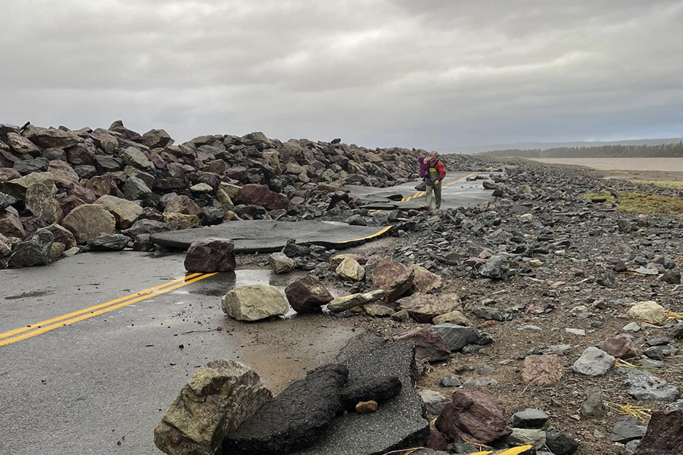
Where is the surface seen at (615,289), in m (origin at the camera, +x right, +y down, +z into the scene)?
(3.36, 0.76, 6.21)

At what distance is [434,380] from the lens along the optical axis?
419 cm

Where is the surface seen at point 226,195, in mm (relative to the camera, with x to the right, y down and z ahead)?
(-3653, -1032, 16071)

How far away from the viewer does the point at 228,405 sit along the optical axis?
119 inches

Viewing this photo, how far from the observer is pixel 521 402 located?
11.8 feet

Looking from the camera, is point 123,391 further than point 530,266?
No

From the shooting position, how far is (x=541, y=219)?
12374 millimetres

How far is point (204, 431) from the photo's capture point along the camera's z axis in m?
2.91

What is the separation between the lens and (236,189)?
1659cm

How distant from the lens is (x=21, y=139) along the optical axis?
14.7 meters

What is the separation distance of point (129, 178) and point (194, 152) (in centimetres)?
549

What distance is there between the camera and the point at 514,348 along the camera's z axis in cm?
477

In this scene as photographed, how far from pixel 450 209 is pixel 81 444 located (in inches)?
492

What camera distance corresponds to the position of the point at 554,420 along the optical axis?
3.31 metres

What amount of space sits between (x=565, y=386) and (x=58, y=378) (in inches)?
162

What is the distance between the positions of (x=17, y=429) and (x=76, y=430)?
1.40 ft

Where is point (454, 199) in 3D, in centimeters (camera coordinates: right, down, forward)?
(430, -107, 1930)

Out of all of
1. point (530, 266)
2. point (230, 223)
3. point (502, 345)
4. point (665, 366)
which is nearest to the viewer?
point (665, 366)

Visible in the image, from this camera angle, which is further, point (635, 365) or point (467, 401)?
point (635, 365)

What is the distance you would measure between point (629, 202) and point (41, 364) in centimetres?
1501

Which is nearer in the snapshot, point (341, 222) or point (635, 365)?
point (635, 365)

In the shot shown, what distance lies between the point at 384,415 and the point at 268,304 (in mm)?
2882

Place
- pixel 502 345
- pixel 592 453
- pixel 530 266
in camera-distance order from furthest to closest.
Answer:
1. pixel 530 266
2. pixel 502 345
3. pixel 592 453
